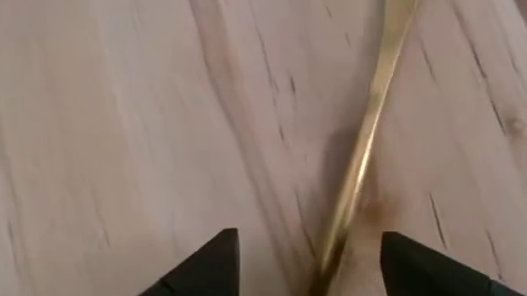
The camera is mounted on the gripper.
end effector line-up move for the thin tan wooden utensil at (367, 141): Right 1 inch; up 1 inch
the thin tan wooden utensil at (367, 141) depth along approach from the gripper tips: 1 inch
